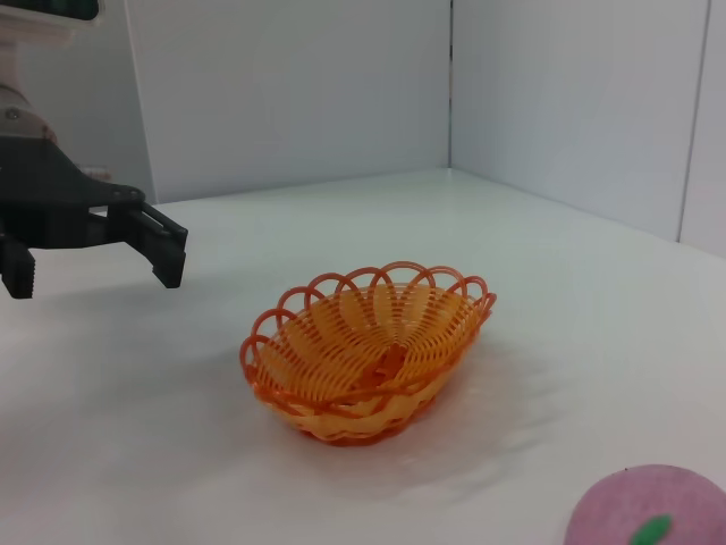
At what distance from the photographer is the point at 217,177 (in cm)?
84.6

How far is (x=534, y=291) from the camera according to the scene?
0.521 metres

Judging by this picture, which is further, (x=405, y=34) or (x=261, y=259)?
(x=405, y=34)

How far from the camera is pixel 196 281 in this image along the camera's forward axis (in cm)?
56.5

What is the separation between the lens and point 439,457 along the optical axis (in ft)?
1.073

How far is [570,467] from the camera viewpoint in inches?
12.45

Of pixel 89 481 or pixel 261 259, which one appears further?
pixel 261 259

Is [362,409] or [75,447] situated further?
[75,447]

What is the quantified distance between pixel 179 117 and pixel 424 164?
326 millimetres

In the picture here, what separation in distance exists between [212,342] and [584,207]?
43.2 cm

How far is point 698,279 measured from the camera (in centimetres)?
53.0

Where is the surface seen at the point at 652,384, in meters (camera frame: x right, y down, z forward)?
(0.157, 0.061, 0.384)

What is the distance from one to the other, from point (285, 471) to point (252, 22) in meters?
0.621

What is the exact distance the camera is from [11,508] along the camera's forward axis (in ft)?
0.995

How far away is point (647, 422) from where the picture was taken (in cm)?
34.9

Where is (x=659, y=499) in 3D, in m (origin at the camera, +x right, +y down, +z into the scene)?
(0.092, 0.072, 0.221)

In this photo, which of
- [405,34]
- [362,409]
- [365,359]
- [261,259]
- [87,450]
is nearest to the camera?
[362,409]

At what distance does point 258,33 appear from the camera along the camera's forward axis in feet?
2.645

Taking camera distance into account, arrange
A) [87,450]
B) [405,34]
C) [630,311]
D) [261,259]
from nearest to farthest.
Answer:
[87,450] < [630,311] < [261,259] < [405,34]

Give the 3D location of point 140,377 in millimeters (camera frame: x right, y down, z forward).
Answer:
(-137, 62, 413)

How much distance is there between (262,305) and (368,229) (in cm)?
20.7

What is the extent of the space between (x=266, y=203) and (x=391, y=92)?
22.9 centimetres

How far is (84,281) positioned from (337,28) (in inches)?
17.58
